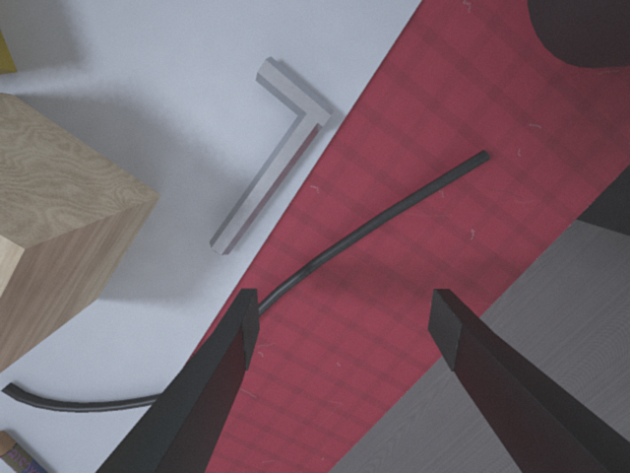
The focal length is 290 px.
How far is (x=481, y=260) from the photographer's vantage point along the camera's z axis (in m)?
0.134

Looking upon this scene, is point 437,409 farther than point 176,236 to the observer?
Yes

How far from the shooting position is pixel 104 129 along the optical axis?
0.112 meters

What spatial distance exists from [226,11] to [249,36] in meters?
0.010

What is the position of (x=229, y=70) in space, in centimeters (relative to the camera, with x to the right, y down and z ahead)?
(-3.1, -6.0, 10.6)

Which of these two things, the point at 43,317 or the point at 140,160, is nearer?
the point at 43,317

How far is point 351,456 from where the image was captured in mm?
556

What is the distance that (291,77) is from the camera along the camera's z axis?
102 mm

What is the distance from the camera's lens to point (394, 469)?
461 millimetres

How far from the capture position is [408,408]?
0.504 metres

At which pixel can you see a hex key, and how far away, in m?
(281, 157), 0.108 m

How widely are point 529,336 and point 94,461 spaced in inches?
18.53

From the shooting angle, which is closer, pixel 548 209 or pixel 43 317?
pixel 43 317

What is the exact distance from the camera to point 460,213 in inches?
5.00

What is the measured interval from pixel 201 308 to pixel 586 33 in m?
0.172

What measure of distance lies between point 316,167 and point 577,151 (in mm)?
106

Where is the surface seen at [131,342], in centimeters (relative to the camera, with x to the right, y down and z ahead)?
(-8.9, 5.1, 14.3)

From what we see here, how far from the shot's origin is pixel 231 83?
10.8 cm
